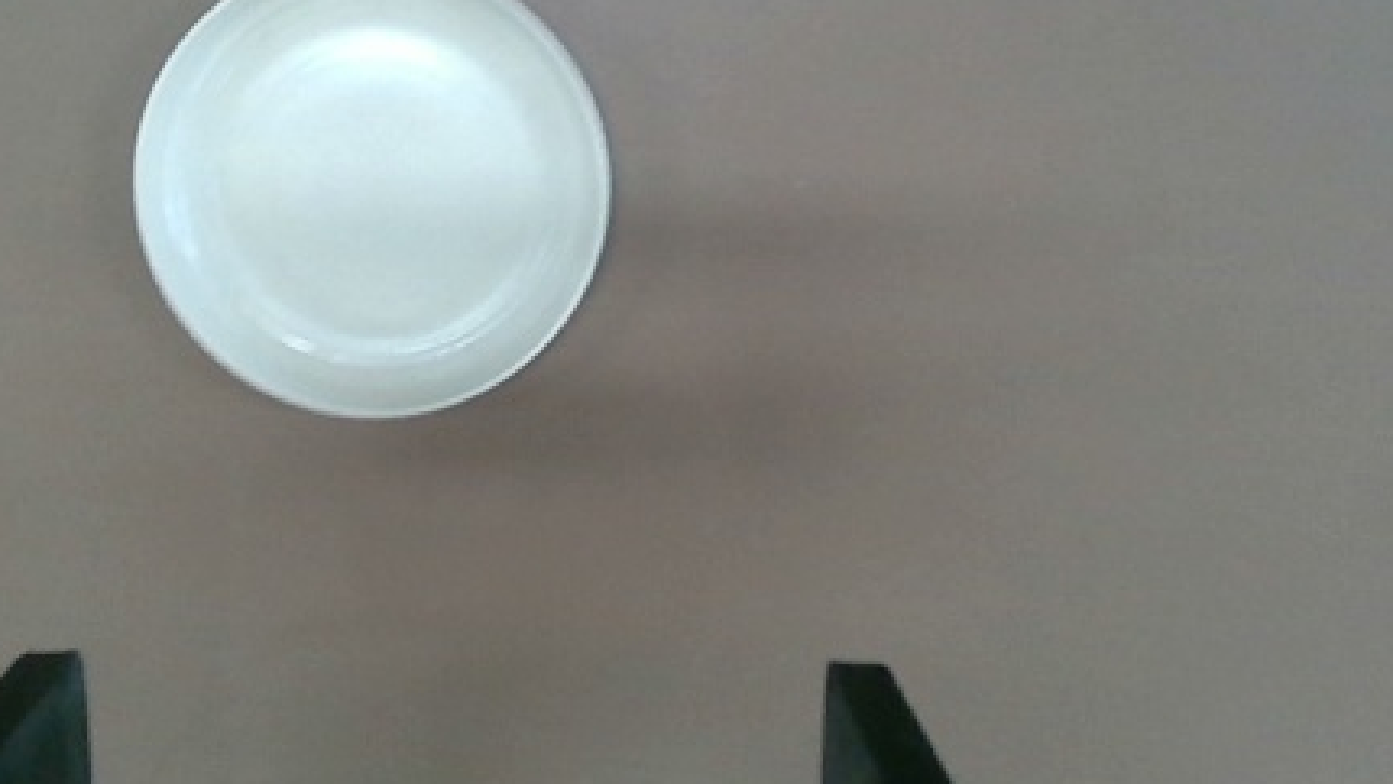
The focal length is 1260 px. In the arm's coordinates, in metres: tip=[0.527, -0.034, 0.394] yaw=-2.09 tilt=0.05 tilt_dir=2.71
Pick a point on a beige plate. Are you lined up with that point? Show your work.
Beige plate: pixel (370, 186)
Going straight down, the gripper lands at: (511, 217)
Gap right in the image ≈ -0.060 m
Gap up in the image ≈ 0.015 m
Image right, in the arm's axes = (cos(yaw), sin(yaw)) = (cos(-2.09), sin(-2.09)) = (-0.496, -0.868)
Image up, in the arm's axes = (-sin(yaw), cos(yaw)) = (0.868, -0.496)
Move = gap right × image right + gap up × image up = -0.060 × (-0.496, -0.868) + 0.015 × (0.868, -0.496) = (0.043, 0.045) m
New position = tip + move = (0.527, -0.034) + (0.043, 0.045) = (0.570, 0.011) m
Length of the move = √(0.043² + 0.045²) = 0.062 m
Lined up (within 0.02 m)? 0.062 ≥ 0.02, so no
